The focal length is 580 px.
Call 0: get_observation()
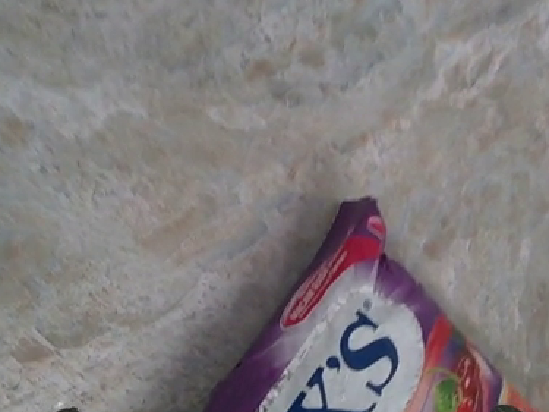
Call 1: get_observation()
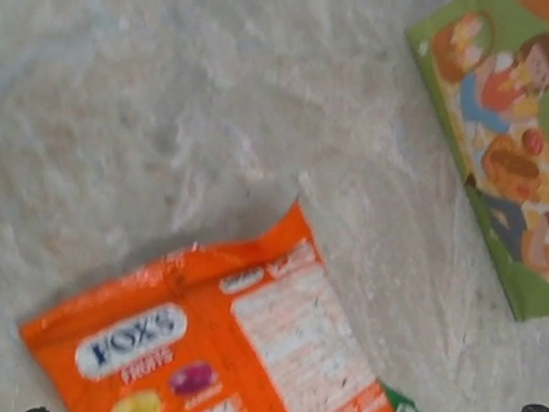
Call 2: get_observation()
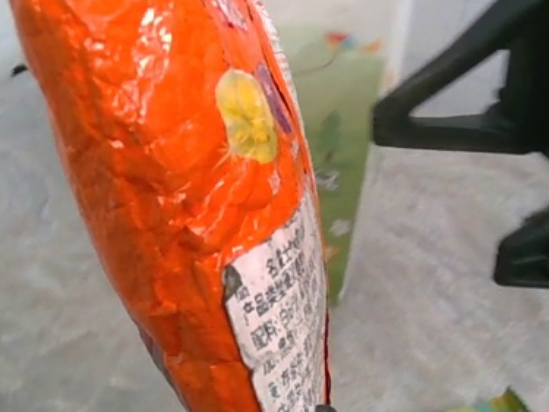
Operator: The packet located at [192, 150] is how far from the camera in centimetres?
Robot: 5.1 cm.
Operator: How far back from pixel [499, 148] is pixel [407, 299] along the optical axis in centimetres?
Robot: 24.7 cm.
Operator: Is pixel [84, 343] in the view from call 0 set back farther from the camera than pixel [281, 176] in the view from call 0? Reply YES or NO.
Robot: NO.
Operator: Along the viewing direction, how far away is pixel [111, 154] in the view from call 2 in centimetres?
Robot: 4.8 cm.
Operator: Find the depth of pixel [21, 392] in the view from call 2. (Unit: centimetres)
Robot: 37.1 cm.
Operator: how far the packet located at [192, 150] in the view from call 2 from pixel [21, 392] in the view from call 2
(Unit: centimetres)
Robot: 38.1 cm.
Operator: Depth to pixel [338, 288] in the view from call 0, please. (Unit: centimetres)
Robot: 14.5 cm.
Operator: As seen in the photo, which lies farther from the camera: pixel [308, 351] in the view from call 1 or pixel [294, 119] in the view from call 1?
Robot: Pixel [294, 119] in the view from call 1.
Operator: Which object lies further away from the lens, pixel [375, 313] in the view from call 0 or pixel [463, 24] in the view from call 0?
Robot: Pixel [463, 24] in the view from call 0.
